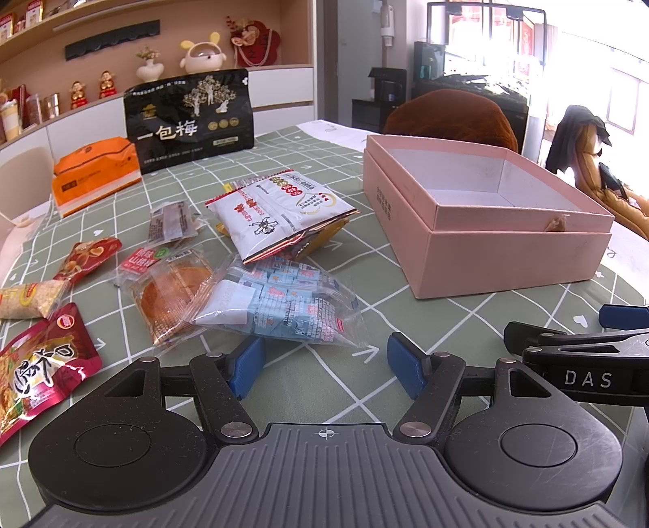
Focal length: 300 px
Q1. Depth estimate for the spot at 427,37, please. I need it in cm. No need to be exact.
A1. Roughly 187 cm from the viewpoint.

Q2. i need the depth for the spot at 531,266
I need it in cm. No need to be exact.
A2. Depth: 19 cm.

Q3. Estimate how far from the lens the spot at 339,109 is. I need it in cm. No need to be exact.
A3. About 299 cm.

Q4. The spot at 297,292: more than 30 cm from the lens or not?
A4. No.

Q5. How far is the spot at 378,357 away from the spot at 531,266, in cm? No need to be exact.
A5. Looks like 14 cm.

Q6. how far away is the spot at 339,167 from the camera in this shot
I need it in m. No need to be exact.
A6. About 0.43 m from the camera.

